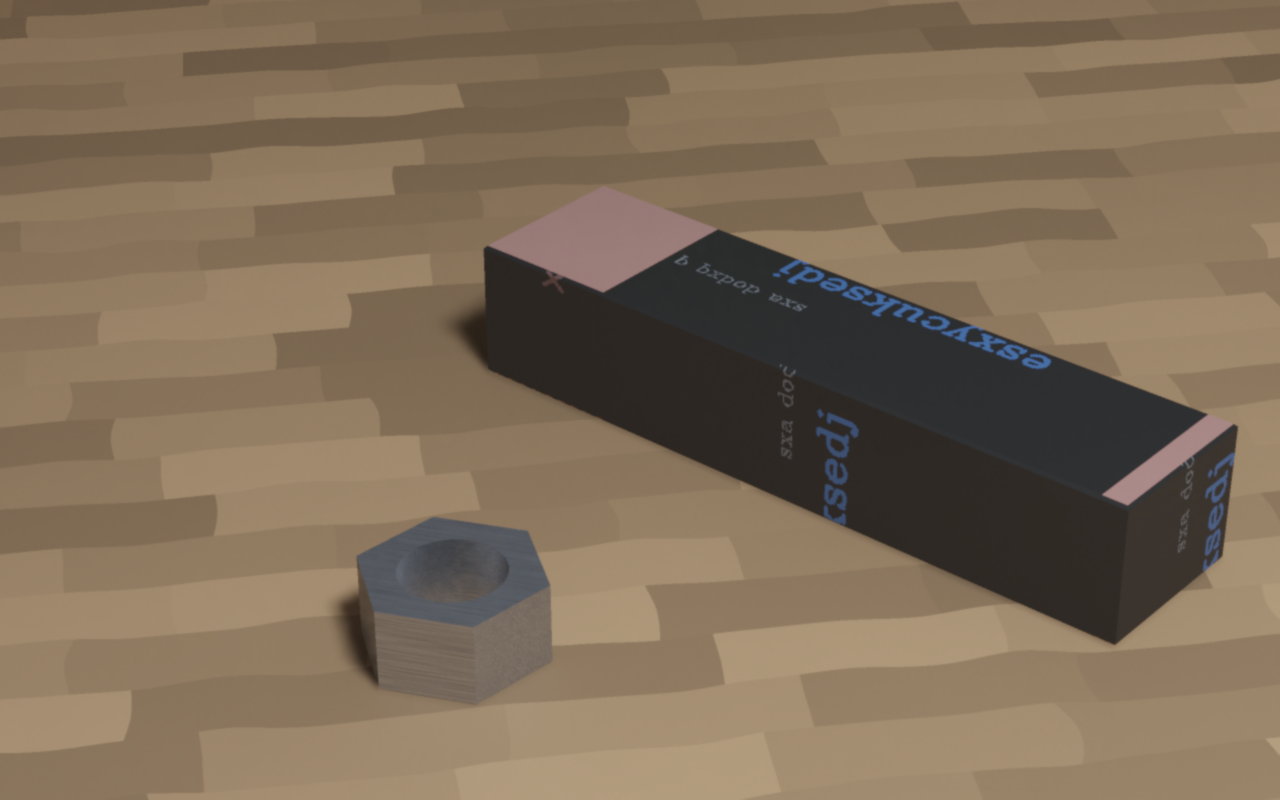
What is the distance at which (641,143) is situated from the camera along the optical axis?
840 millimetres

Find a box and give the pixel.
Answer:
(866, 409)

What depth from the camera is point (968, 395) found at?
638mm

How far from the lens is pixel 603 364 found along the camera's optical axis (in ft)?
2.268

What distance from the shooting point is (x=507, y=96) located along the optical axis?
870 mm

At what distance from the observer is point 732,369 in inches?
26.04

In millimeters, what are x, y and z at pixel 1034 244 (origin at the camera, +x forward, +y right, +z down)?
(782, 110, -43)

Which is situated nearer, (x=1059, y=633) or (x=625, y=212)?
(x=1059, y=633)

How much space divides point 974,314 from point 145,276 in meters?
0.226

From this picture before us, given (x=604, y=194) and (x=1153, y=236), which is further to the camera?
(x=1153, y=236)

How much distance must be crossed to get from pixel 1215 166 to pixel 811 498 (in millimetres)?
228

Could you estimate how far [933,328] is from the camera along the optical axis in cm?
66.6

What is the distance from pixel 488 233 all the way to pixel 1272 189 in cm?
22.8

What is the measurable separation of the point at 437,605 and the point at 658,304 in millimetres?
115

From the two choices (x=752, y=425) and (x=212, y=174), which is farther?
(x=212, y=174)

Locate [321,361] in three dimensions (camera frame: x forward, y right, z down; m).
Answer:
(0.727, -0.083, -0.010)

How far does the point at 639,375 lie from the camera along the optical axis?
26.93 inches

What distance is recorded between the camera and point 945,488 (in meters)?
0.631
